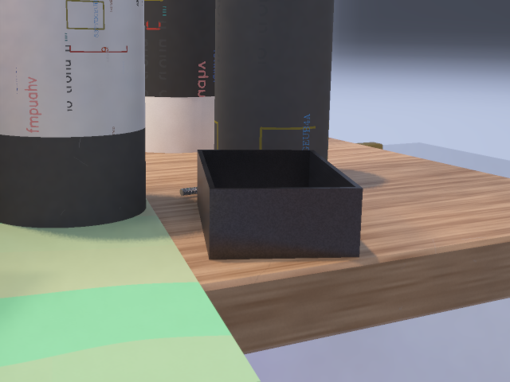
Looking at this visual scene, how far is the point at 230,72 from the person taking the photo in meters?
0.411

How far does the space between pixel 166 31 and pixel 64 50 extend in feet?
0.704

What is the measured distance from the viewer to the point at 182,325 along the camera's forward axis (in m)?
0.221

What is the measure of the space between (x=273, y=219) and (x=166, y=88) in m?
0.264

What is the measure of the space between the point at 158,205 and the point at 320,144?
0.346 feet

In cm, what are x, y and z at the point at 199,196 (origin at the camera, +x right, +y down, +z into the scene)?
(-2.6, 0.2, 35.5)

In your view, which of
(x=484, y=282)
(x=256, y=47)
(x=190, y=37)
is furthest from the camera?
(x=190, y=37)

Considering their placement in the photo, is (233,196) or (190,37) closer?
(233,196)

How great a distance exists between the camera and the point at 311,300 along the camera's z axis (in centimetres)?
28.1

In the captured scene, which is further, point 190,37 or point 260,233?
point 190,37

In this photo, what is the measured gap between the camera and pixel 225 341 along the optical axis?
0.210 metres

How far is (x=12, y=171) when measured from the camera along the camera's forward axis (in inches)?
12.73

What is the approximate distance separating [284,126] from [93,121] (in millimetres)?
122

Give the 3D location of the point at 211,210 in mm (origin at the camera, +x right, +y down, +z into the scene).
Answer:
(-16, 7, 282)

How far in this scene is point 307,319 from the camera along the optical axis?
0.924ft

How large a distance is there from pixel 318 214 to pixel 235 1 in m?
0.163

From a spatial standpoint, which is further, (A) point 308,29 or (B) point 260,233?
(A) point 308,29

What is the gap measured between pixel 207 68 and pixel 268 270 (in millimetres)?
287

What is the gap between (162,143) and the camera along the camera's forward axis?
1.755ft

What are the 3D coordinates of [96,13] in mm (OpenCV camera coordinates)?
(-67, -75, 314)

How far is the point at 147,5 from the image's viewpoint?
51.6 cm

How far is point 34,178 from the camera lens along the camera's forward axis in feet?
1.054

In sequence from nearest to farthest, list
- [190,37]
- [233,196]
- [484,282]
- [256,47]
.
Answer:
[233,196], [484,282], [256,47], [190,37]
